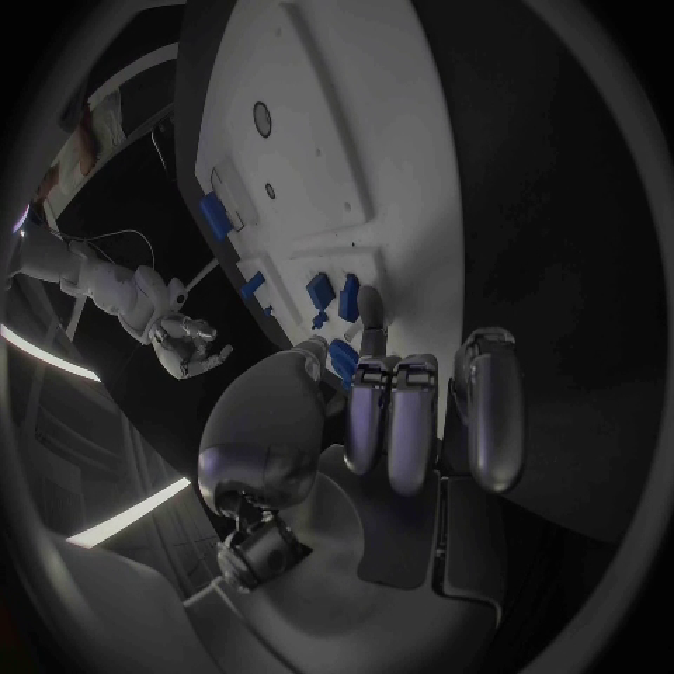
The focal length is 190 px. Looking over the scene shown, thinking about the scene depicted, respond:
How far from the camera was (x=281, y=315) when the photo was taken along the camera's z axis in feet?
1.09

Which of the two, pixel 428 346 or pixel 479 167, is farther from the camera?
pixel 428 346

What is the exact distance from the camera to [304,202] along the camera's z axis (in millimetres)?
124

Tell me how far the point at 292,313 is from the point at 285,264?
3.11 inches

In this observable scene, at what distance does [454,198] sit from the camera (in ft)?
0.23

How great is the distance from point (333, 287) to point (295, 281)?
0.09 m

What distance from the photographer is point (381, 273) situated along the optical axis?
4.84 inches

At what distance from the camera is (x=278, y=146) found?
10.3 cm

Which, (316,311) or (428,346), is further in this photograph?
(316,311)

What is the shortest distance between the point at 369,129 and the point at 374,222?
0.146 feet

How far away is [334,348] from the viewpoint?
9.99 inches

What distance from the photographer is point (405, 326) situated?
0.483ft

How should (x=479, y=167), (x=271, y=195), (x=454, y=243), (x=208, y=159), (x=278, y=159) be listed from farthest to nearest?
1. (x=208, y=159)
2. (x=271, y=195)
3. (x=278, y=159)
4. (x=454, y=243)
5. (x=479, y=167)

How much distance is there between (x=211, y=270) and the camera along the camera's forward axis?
1351mm

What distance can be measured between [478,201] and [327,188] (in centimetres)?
8.3

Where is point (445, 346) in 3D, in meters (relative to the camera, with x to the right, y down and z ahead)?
(0.078, 0.005, 0.127)

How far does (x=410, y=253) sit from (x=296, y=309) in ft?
0.73

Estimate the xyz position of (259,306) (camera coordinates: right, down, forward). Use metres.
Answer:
(-0.248, -0.076, 0.556)

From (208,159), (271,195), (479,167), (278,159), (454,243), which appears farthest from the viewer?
(208,159)

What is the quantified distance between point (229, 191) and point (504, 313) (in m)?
0.26

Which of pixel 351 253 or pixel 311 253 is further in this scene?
pixel 311 253

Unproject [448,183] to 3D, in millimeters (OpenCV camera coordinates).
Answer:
(49, -55, 66)

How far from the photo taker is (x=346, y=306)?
139 mm
